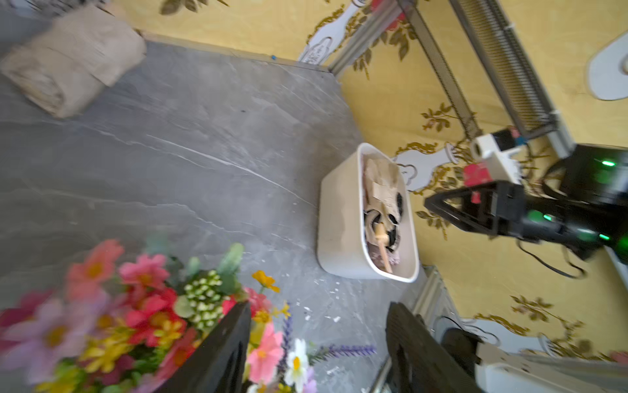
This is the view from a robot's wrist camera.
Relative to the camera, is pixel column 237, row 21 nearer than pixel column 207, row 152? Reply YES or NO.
NO.
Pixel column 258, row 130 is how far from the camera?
From the lens, pixel column 258, row 130 is about 463 millimetres away.
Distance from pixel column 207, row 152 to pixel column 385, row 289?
The actual distance between pixel column 385, row 289 and pixel column 207, row 152 is close to 500 millimetres.
